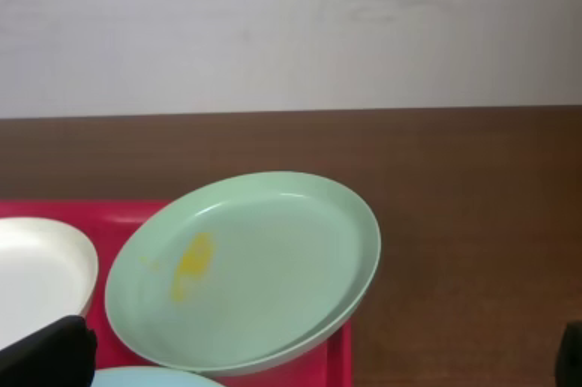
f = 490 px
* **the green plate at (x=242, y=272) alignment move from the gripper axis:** Left: 6 centimeters / down: 14 centimeters
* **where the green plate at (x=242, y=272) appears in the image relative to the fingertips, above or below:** Above
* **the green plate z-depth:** 35 centimeters
